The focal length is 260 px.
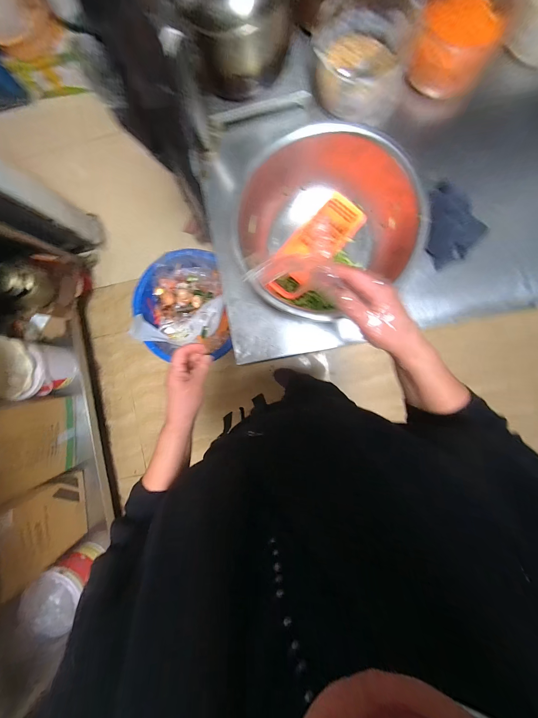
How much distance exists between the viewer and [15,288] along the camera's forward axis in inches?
42.78

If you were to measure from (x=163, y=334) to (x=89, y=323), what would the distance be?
2.516 ft

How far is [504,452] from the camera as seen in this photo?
0.991 feet

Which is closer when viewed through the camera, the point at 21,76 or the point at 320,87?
the point at 320,87

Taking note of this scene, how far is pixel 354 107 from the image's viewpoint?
536 mm

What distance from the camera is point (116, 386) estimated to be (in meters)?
1.46

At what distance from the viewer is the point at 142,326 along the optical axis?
957 millimetres

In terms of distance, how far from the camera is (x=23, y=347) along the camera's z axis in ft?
3.35

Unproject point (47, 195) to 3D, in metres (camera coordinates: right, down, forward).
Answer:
(-1.038, -0.765, 1.203)

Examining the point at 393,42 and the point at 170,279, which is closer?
the point at 393,42

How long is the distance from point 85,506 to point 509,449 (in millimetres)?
1618

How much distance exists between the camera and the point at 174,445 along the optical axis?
0.38 m

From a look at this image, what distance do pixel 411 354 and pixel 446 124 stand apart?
663 mm

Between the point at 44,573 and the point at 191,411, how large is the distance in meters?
1.30

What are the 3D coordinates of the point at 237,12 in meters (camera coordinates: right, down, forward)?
(-0.054, -0.585, 0.435)

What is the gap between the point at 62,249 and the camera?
1.37m

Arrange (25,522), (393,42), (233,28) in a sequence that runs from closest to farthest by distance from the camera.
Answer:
(233,28)
(393,42)
(25,522)

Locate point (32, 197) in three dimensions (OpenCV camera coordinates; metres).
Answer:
(-1.061, -0.725, 1.155)

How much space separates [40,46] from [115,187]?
73.7cm

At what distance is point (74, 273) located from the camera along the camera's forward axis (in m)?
1.27

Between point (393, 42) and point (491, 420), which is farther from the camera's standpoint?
point (393, 42)

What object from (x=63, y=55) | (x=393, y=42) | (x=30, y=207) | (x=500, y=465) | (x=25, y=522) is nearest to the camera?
(x=500, y=465)

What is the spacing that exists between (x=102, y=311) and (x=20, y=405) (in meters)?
0.63
